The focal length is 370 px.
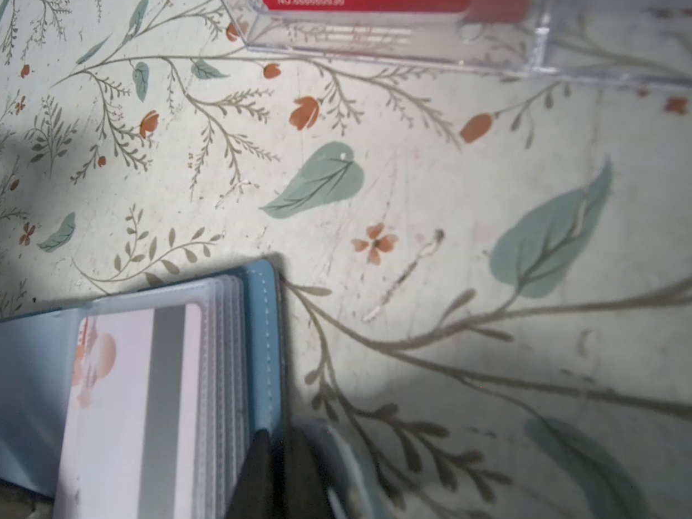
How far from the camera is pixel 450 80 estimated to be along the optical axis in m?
0.108

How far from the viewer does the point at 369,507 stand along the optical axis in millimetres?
89

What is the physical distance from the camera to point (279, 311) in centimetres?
10.7

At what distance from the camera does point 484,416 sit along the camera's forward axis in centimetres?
8.9

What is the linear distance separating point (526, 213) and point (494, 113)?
26 mm

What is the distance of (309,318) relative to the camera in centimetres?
10.6

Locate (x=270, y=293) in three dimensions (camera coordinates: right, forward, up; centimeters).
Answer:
(-2.3, 10.8, -0.9)

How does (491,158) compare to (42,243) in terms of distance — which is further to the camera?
(42,243)

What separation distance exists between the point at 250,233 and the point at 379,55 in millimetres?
66

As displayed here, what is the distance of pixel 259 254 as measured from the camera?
11.6 centimetres

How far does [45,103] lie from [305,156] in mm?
180

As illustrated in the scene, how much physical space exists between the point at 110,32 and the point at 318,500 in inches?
8.79

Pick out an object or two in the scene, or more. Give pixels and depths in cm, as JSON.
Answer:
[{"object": "card", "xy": [118, 420], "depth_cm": 10.0}]

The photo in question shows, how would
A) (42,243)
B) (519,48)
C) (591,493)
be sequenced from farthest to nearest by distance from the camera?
(42,243) > (519,48) > (591,493)

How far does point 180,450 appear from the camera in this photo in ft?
0.300

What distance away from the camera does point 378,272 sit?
0.338ft

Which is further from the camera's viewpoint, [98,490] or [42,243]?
[42,243]

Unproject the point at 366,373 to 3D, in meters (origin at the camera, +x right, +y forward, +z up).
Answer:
(0.004, 0.099, -0.027)
